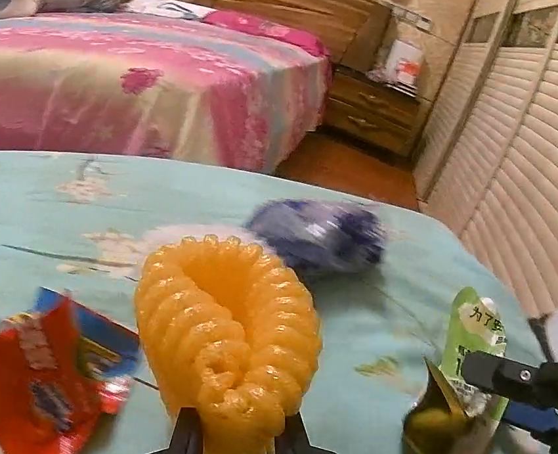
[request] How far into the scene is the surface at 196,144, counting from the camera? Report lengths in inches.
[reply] 24.1 inches.
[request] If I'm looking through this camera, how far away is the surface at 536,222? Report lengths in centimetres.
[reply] 71.2 centimetres.
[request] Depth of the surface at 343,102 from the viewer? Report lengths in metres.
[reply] 1.833 metres.
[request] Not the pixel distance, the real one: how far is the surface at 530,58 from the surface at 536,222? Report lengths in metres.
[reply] 0.572 metres.
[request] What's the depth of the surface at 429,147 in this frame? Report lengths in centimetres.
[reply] 171.8 centimetres.
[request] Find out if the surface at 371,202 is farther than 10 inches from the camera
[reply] Yes.
